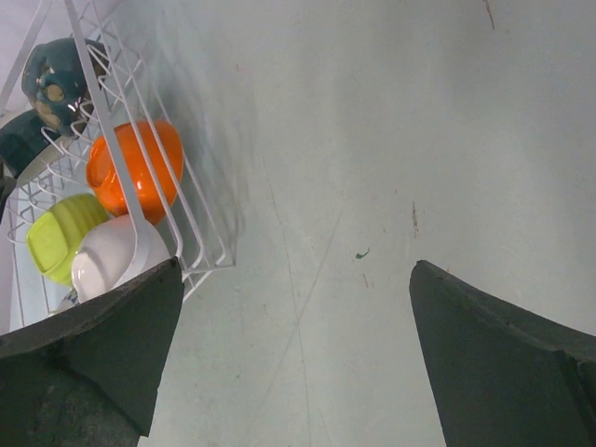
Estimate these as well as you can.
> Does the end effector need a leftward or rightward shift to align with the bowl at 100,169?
left
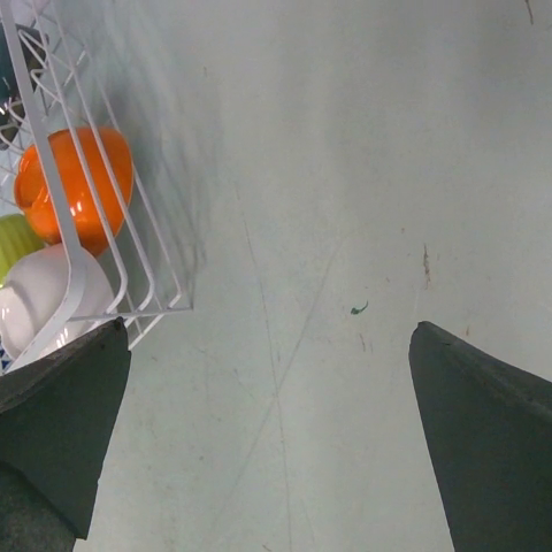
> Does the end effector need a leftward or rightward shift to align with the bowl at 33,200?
left
